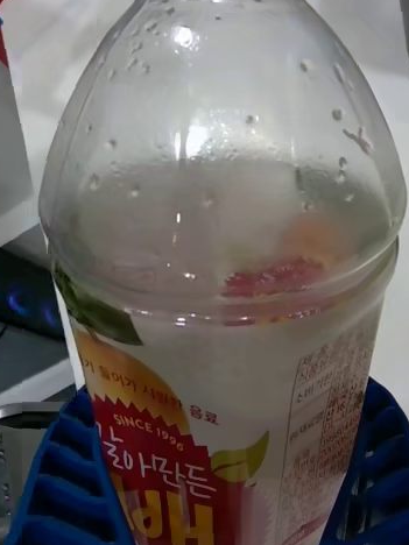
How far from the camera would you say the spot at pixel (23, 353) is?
Approximately 137.2 cm.
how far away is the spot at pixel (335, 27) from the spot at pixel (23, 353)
Approximately 122.9 cm.
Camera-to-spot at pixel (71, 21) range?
Approximately 65.0 cm.
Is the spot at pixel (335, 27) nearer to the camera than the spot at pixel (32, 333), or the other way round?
The spot at pixel (335, 27).
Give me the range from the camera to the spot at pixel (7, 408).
Approximately 58.2 cm.
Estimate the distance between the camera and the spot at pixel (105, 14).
Approximately 62.6 cm.
